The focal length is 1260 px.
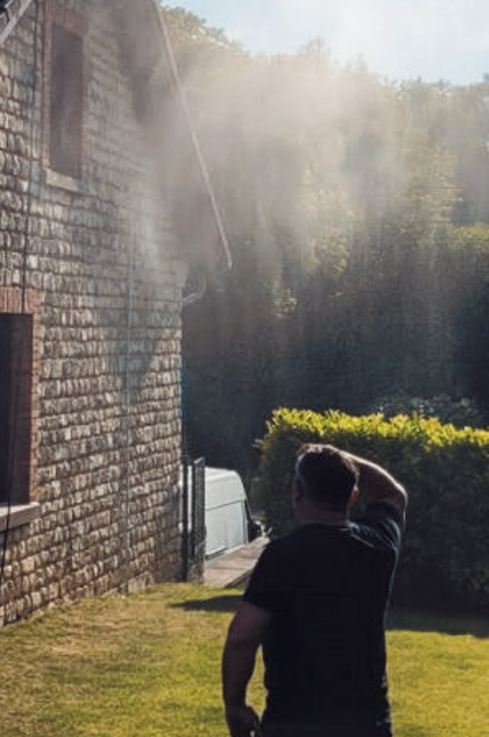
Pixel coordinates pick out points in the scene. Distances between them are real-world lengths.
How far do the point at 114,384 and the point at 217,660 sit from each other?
4523mm

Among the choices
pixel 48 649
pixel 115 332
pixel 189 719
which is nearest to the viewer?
pixel 189 719

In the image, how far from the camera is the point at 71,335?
42.5 feet

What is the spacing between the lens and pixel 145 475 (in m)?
15.4

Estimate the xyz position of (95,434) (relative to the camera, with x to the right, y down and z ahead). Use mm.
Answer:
(-1613, 706, 13699)

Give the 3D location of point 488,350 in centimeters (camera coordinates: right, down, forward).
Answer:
(645, -49, 3357)

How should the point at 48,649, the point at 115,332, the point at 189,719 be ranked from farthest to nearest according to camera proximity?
the point at 115,332, the point at 48,649, the point at 189,719

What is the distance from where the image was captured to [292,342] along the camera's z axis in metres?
32.7

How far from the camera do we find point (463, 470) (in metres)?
14.2

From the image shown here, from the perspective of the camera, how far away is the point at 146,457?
609 inches

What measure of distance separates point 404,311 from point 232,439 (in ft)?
18.7

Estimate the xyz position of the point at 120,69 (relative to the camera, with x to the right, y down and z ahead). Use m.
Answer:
(-1.42, -3.43, 14.30)

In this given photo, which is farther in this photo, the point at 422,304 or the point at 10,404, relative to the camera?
the point at 422,304

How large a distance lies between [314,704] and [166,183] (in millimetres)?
12036

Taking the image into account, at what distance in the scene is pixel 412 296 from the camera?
3304 centimetres

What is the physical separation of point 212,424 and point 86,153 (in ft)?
62.9

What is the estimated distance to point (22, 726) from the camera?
834 cm

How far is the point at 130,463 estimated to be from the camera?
48.8ft

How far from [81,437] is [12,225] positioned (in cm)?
282

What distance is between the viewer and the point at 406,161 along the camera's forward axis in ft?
122

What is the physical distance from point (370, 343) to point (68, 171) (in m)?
20.3

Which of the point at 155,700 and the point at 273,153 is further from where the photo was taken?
the point at 273,153

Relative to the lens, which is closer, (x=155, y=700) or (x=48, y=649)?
(x=155, y=700)
